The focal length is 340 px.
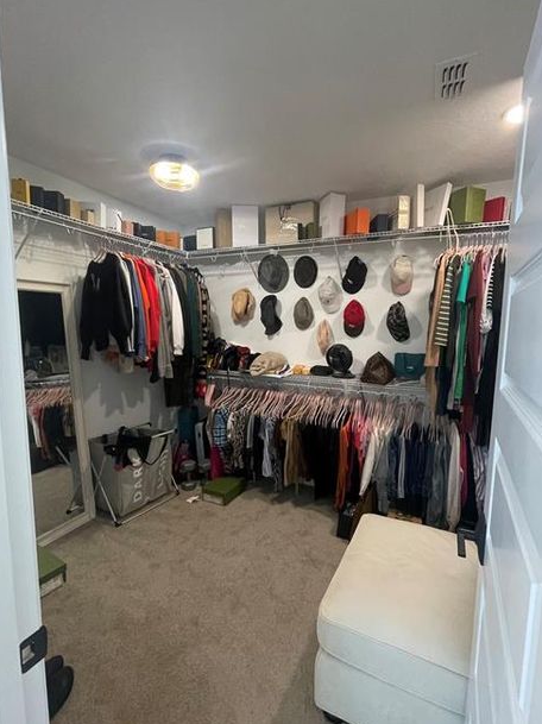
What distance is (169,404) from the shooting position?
10.6 feet

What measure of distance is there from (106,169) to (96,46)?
1077mm

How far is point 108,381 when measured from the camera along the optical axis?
2.92 m

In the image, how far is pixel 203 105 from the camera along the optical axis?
168 cm

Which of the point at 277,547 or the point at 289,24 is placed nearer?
the point at 289,24

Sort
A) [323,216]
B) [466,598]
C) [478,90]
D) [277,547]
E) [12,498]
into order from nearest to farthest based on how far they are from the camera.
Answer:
[12,498] → [466,598] → [478,90] → [277,547] → [323,216]

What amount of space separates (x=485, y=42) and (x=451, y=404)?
169cm

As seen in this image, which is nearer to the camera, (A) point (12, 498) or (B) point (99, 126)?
(A) point (12, 498)

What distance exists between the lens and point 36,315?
2.40m

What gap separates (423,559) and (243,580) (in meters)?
1.13

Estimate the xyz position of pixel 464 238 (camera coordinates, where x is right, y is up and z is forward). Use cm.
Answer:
(138, 87, 236)

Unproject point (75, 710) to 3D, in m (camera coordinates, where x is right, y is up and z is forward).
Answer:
(-0.76, -1.37, 1.31)

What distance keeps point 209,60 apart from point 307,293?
1.81 meters

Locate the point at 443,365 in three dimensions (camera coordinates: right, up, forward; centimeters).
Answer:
(109, -3, 207)

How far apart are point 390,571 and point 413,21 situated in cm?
203

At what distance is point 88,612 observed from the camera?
176cm

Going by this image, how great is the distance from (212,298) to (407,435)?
2264 mm

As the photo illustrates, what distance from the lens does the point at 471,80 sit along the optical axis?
146 centimetres

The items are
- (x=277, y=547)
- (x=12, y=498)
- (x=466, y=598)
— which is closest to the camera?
(x=12, y=498)

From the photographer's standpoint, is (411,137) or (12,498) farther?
(411,137)

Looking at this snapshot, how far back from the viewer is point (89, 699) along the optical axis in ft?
4.42

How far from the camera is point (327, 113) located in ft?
5.61

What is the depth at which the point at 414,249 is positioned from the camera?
2.59 meters
